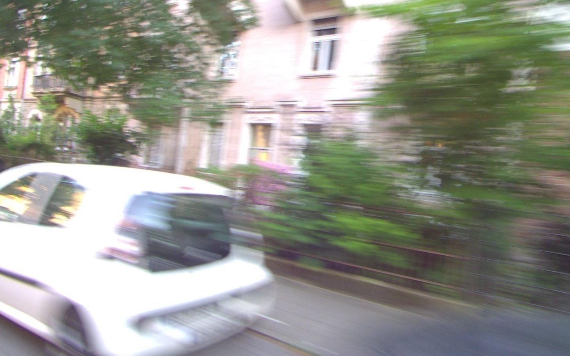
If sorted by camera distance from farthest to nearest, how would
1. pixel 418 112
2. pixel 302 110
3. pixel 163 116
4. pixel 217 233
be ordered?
1. pixel 302 110
2. pixel 163 116
3. pixel 418 112
4. pixel 217 233

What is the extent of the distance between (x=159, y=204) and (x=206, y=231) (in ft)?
1.47

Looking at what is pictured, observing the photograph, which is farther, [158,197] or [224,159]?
[224,159]

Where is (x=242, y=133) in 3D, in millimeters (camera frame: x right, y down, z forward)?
(-1600, -1582, 14591)

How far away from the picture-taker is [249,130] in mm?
14647

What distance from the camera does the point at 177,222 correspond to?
4.20 metres

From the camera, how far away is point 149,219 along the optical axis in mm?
2809

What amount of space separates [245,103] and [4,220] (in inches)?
451

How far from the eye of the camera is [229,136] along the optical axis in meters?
14.9

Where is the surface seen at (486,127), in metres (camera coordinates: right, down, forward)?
(2.09, -0.50, 3.88)

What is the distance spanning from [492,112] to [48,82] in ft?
75.8

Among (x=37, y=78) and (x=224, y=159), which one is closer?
(x=224, y=159)

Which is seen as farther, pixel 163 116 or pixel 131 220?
pixel 163 116

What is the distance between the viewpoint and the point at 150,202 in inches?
116

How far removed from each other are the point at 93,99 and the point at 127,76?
37.7 feet

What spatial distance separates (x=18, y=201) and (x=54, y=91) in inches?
884

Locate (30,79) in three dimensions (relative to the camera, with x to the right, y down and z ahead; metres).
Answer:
(-15.68, -5.85, 25.10)

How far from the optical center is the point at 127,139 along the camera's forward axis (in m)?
15.9

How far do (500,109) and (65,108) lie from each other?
23.4 meters

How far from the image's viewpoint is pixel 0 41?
709 cm

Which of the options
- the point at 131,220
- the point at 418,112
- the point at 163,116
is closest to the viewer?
the point at 131,220

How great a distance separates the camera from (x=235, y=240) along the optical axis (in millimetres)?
3456

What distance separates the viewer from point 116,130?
1627cm
